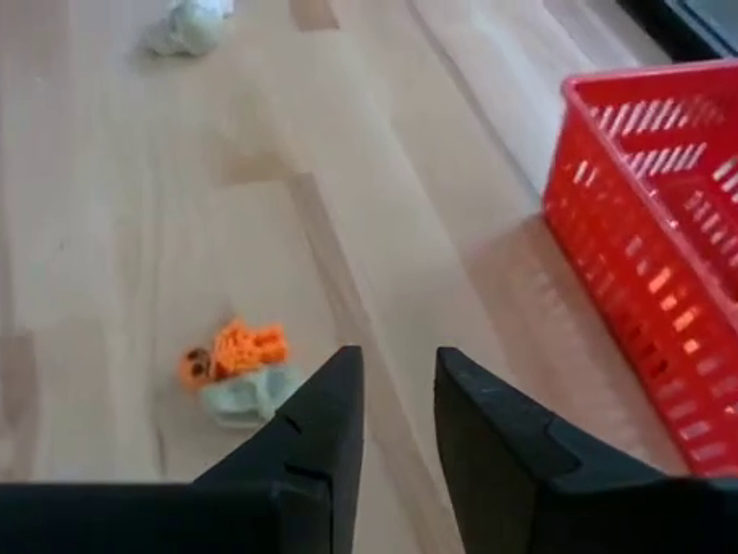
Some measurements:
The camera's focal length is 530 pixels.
Sideways and up-down adjustment to point the claw at the red basket at 714,170?
(A) right by 152 millimetres, up by 22 millimetres
(B) left by 152 millimetres, up by 22 millimetres
(C) left by 152 millimetres, down by 22 millimetres
(D) right by 152 millimetres, down by 22 millimetres
A
If the hand keeps moving straight where it points, how far until the fingertips are level with the red basket at 714,170?
(A) 233 millimetres
(B) 369 millimetres
(C) 586 millimetres
(D) 147 millimetres
D
